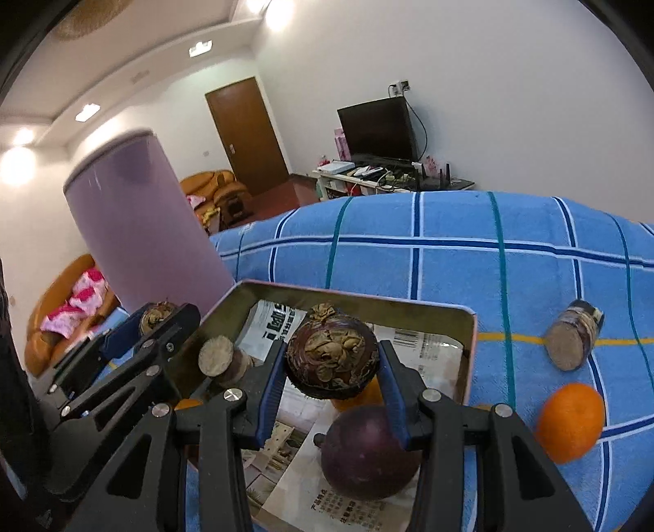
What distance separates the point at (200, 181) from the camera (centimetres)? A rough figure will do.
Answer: 308 cm
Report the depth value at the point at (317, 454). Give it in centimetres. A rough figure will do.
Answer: 13 cm
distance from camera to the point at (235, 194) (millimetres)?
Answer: 2830 mm
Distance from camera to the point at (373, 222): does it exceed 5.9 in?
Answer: yes
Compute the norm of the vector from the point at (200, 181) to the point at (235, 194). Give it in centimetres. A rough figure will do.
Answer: 83 cm
